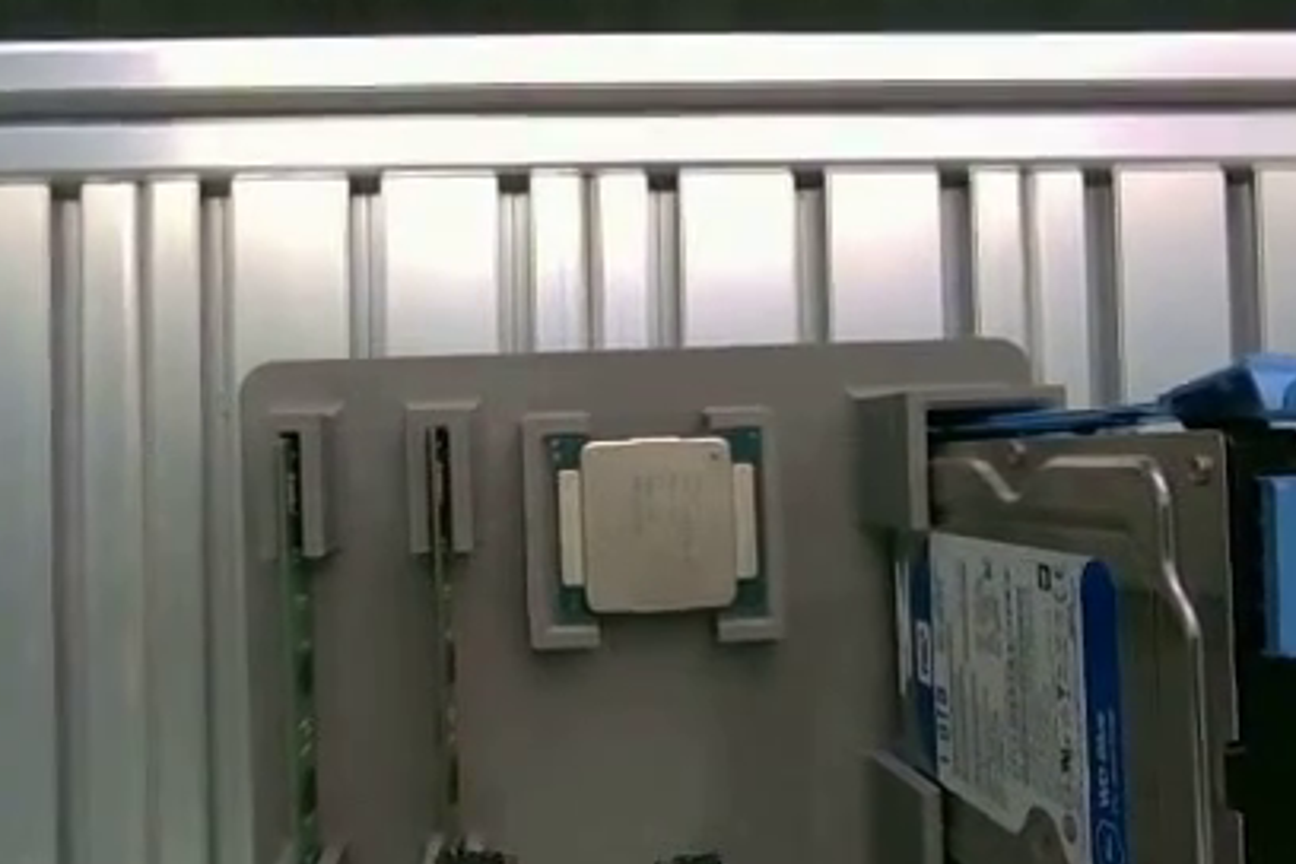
To wedge a folded napkin into the gap between the grey holder block at (891,417) and the square silver processor chip at (659,497), which side of the grey holder block at (891,417) should it go against, from the camera's view: left or right? left
Would a hand coming straight in from the left edge of the frame pass the grey holder block at (891,417)'s horizontal position before reaching the square silver processor chip at (659,497)'s? no
